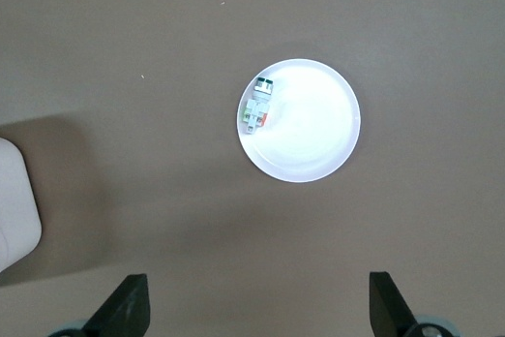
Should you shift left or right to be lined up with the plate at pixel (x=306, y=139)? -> right
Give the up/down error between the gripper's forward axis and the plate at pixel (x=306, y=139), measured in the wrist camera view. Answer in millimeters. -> 18 up
